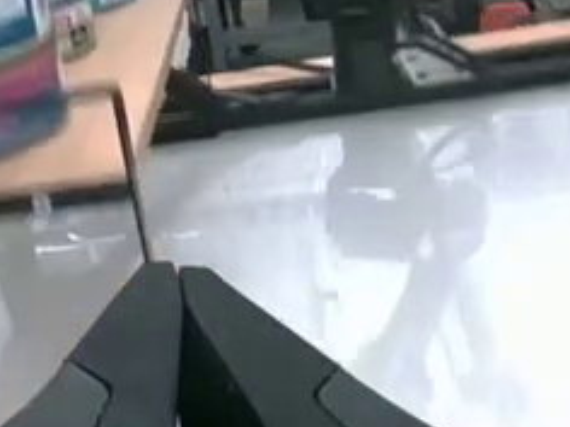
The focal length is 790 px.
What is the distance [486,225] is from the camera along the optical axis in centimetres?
52.4

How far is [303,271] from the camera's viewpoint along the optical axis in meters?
0.501

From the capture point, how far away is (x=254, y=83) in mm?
797

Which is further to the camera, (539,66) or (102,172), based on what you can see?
(539,66)

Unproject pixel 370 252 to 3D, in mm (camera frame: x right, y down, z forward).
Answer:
(50, 23, 512)

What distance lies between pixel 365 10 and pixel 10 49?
43.0 cm

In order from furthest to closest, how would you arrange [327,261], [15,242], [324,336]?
1. [15,242]
2. [327,261]
3. [324,336]

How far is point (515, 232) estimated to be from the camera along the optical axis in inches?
20.29

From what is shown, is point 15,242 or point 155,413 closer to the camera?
point 155,413

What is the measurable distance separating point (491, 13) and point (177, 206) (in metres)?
1.799

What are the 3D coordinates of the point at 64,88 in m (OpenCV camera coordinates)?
(-0.099, -0.056, 0.337)

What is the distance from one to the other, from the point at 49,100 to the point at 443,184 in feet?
1.086

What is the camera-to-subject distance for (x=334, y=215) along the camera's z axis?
0.561 metres

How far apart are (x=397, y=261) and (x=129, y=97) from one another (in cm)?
20.6

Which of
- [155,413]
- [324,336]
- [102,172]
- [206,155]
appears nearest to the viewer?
[155,413]

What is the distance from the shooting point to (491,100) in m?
0.712

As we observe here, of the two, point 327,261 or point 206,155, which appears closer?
point 327,261

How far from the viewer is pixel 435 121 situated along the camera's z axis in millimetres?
686

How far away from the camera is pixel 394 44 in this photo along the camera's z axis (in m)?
0.705

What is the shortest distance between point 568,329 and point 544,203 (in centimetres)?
13.2

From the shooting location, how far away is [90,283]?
20.28 inches

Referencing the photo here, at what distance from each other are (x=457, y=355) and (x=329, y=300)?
8.1 cm

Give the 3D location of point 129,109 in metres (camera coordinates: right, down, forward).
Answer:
(-0.072, -0.048, 0.357)
